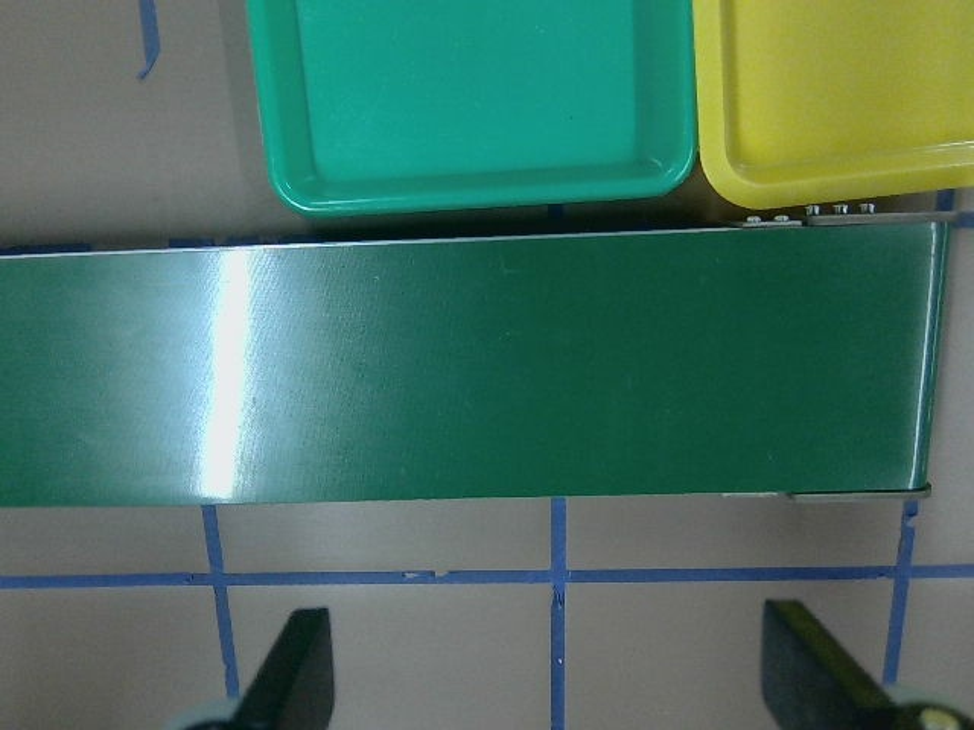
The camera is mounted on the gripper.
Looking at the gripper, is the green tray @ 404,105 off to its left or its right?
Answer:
Left
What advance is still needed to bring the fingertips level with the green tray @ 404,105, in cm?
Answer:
28.9 centimeters
